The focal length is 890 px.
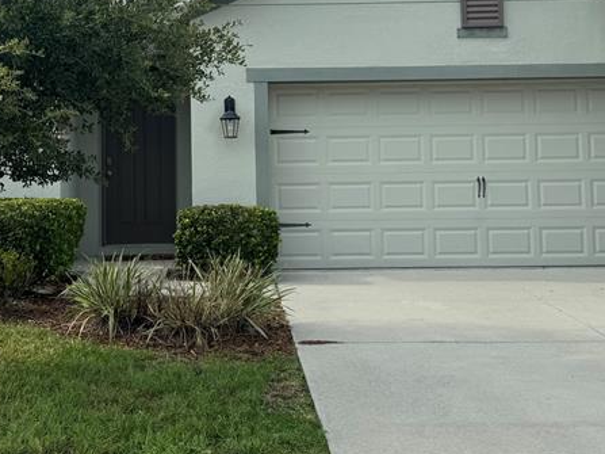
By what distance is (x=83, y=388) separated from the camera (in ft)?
19.6

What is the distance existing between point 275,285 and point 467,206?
3930 millimetres

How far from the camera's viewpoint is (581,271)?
37.2 ft

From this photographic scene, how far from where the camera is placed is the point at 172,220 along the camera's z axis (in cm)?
1268

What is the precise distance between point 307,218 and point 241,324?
12.6 feet

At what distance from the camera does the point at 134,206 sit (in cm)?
1262

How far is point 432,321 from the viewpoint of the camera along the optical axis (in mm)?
8481

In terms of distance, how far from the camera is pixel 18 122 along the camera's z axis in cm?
535

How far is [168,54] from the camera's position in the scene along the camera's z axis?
643cm

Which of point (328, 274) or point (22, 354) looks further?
point (328, 274)

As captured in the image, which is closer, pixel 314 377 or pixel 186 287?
pixel 314 377

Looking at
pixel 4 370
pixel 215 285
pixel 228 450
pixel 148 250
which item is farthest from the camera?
pixel 148 250

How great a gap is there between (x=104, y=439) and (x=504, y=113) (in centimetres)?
778

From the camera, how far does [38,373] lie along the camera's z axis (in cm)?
634

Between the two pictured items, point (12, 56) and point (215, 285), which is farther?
point (215, 285)

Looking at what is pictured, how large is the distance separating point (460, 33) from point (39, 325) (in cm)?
621

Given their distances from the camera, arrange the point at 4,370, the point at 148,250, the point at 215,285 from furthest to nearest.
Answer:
the point at 148,250 → the point at 215,285 → the point at 4,370

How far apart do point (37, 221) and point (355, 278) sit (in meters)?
3.75

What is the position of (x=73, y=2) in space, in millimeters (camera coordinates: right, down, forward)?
(-1465, -1432, 5506)

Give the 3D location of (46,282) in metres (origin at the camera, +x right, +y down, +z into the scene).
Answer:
(-2.89, 0.62, 10.06)

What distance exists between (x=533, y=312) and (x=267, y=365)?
3.30m

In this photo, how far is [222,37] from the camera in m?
6.79

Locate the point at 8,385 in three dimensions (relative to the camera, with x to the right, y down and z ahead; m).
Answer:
(-1.96, 1.05, 6.00)
